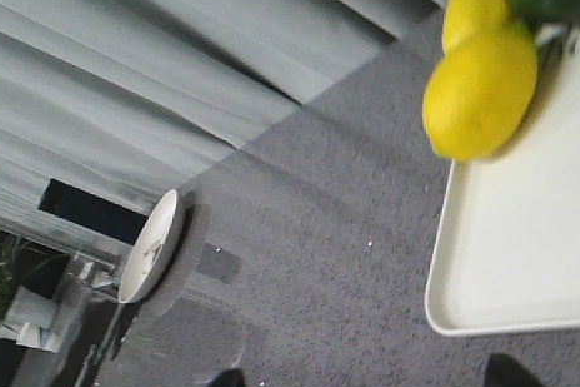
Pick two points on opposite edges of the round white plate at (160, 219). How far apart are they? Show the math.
True size ≈ 19.1 cm
Edges: (126, 302), (178, 199)
Size in the image = √((178 − 126)² + (302 − 199)²) = 115 px
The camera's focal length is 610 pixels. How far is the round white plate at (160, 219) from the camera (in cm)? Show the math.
Distance from the camera = focal length × true size ÷ size in the image = 610 × 19.1 ÷ 115 = 101.3 cm
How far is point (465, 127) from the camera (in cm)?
38.0
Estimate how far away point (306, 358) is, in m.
0.48
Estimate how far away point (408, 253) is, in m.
0.43
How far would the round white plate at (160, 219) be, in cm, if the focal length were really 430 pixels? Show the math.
Distance from the camera = focal length × true size ÷ size in the image = 430 × 19.1 ÷ 115 = 71.4 cm
